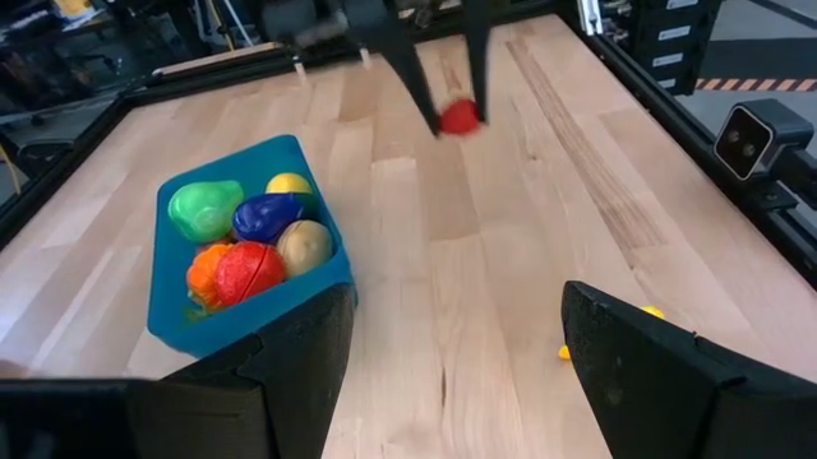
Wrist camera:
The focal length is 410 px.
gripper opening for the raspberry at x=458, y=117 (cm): 2.3
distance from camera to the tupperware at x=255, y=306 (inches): 9.6
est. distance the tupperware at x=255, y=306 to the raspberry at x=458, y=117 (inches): 6.4
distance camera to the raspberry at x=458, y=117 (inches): 9.4
